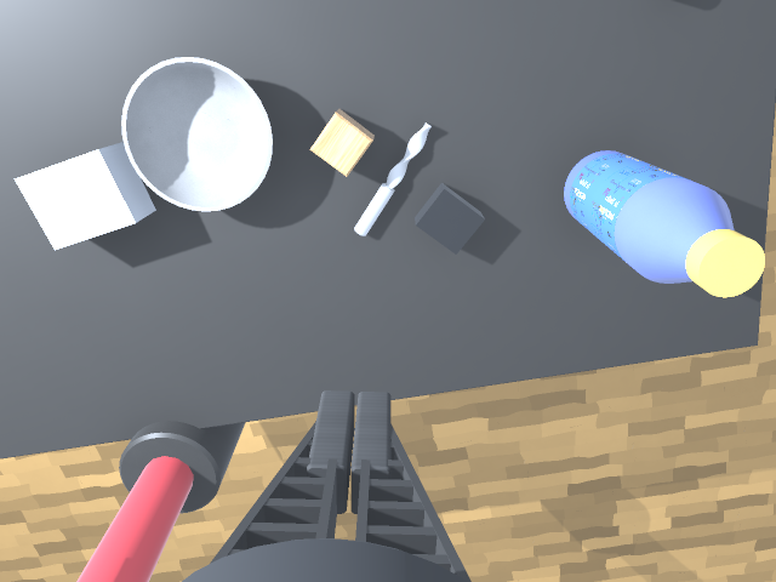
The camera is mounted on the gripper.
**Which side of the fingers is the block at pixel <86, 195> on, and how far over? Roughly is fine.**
Left 201 mm

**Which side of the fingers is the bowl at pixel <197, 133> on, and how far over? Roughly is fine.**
Left 130 mm

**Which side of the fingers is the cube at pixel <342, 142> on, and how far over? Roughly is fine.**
Left 24 mm

